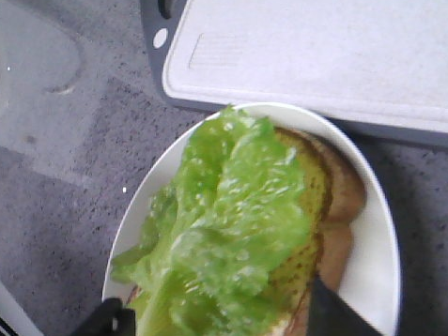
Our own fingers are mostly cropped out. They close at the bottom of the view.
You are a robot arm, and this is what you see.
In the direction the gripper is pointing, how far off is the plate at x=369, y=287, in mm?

59 millimetres

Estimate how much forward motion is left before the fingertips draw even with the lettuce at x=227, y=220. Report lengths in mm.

80 millimetres

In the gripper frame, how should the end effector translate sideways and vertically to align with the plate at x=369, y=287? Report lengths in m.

0.058 metres right, then 0.023 metres down

